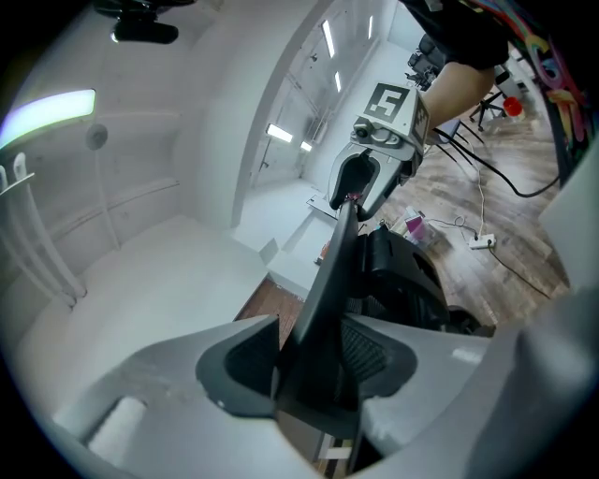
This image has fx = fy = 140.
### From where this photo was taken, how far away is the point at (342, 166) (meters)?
About 0.19 m.

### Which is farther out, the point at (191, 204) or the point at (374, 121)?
The point at (191, 204).

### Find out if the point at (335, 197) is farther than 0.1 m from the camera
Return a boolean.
True

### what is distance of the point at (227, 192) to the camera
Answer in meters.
About 1.40 m.

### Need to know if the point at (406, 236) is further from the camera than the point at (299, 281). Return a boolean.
False

